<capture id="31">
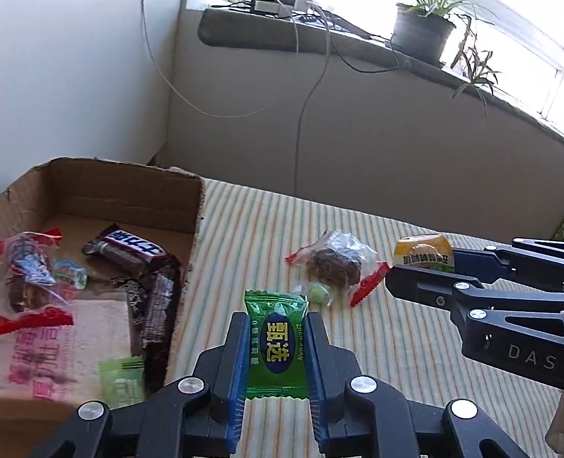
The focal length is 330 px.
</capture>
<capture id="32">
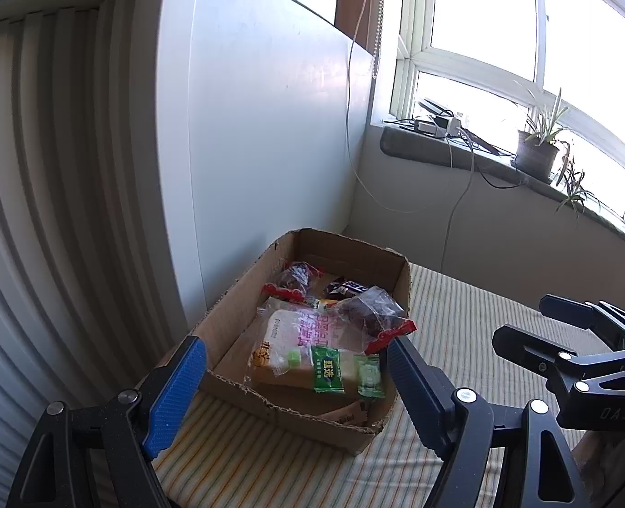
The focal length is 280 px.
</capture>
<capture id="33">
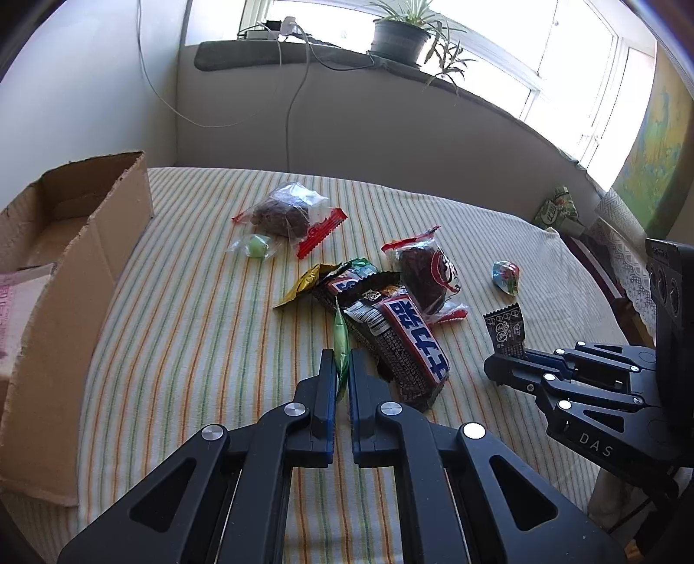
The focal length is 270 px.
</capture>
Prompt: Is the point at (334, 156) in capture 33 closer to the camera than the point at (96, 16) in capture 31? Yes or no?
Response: No.

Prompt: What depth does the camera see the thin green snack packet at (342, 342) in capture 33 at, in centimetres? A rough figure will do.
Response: 12

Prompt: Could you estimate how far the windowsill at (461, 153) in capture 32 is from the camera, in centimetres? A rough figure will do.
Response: 63

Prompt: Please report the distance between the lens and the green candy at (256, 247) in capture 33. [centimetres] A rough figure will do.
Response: 20

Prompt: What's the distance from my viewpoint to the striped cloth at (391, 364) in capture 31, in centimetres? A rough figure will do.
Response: 24

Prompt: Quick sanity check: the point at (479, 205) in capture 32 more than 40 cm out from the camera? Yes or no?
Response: Yes.

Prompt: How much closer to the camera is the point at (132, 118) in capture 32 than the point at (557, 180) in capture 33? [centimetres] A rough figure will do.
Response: 51

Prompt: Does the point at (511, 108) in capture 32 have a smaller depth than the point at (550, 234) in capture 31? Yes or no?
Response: No.

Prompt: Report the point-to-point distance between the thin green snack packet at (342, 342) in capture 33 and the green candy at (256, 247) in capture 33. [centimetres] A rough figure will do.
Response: 11

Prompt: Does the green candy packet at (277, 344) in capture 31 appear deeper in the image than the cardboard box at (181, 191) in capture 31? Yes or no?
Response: No.

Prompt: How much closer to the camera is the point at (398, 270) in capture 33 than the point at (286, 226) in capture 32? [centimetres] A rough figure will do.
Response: 30

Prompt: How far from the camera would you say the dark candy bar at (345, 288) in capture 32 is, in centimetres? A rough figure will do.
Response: 35

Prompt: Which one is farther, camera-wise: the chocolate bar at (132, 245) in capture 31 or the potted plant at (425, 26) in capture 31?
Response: potted plant

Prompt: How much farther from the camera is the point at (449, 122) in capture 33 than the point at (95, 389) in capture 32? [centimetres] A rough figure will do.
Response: 27

